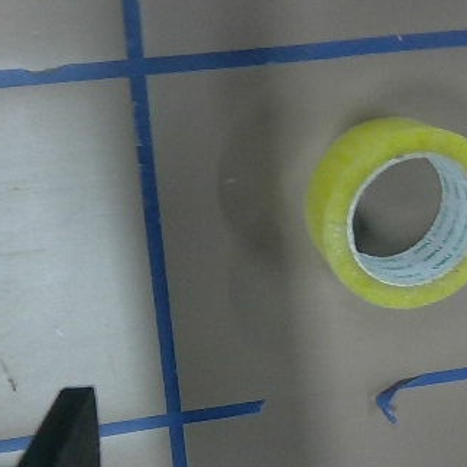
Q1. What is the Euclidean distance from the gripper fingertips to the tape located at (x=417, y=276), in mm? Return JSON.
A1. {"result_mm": 271}

